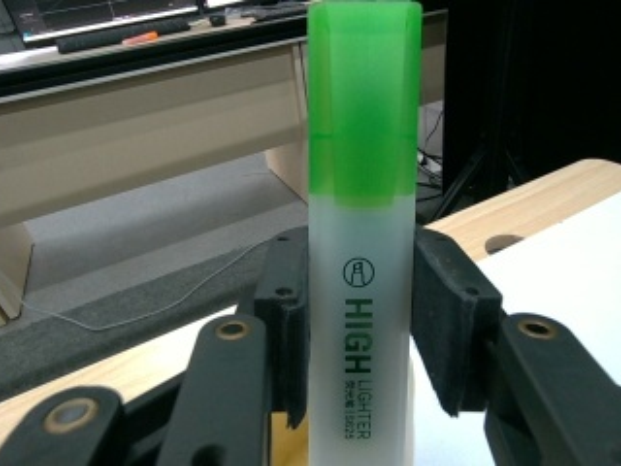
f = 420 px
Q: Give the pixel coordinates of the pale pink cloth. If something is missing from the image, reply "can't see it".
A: can't see it
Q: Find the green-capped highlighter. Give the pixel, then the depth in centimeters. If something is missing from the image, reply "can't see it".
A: <363, 241>, 8.5cm
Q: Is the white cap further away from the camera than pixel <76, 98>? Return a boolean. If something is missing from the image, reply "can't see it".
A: can't see it
